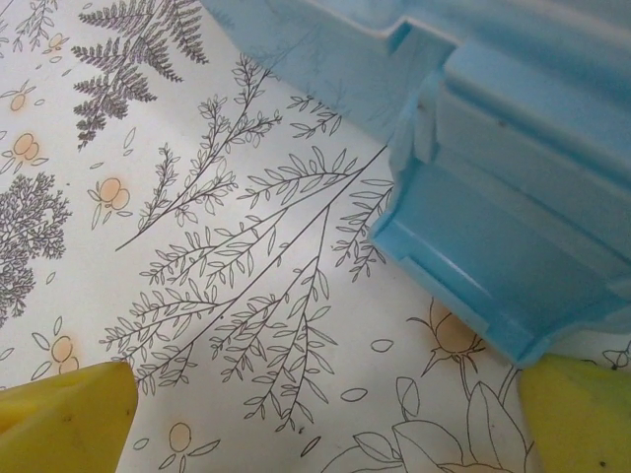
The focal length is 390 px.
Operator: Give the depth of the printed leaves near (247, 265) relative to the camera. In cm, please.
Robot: 12.4cm
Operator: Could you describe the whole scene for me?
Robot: A light blue plastic object with molded edges fills the upper right of the view. Beneath it is a whitish surface decorated with dark outlines of branches, ferns and leaves, plus some small orange fruit-like shapes. Two yellow gripper tips poke in at the lower left and lower right corners.
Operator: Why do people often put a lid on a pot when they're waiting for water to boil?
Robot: A lid keeps heat and steam in, so the water boils sooner.
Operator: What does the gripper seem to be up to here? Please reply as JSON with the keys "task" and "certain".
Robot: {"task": "possibly approaching or handling a plastic object", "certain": false}
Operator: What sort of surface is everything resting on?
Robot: It's a pale surface printed with line drawings of plants.
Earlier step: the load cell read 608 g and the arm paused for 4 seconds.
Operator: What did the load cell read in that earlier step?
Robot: The load cell read 608 g.
